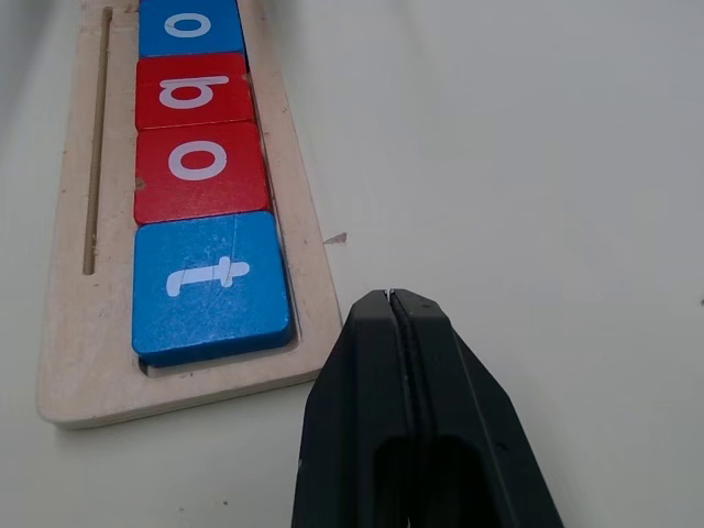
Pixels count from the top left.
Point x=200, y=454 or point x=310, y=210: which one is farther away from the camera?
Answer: Point x=310, y=210.
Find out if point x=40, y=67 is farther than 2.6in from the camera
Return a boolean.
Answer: True
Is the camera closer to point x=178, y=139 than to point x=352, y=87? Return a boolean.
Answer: True
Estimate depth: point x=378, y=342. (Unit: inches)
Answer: Around 2.8in.
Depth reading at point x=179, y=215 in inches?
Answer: Around 4.3in.
